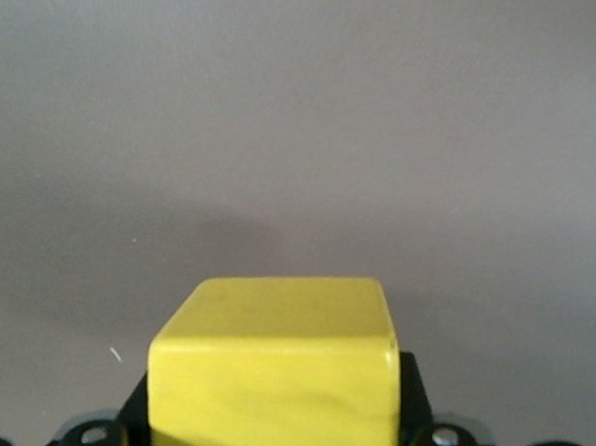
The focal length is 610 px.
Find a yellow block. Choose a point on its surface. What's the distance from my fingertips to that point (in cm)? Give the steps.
Where the fingertips would meet: at (290, 385), depth ≈ 16.4 cm
Yellow block: at (275, 370), depth ≈ 11.9 cm
Forward = object depth - fingertip depth = 11.9 - 16.4 = -4.5 cm
Right of the fingertips ≈ 0.0 cm
Down from the fingertips ≈ -1.9 cm
Total distance = sqrt(forward^2 + right^2 + down^2) = sqrt((-4.5)^2 + 0.0^2 + (-1.9)^2) = 4.9 cm
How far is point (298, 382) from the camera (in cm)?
11.9
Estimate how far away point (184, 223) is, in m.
0.222
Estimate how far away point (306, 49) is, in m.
0.214
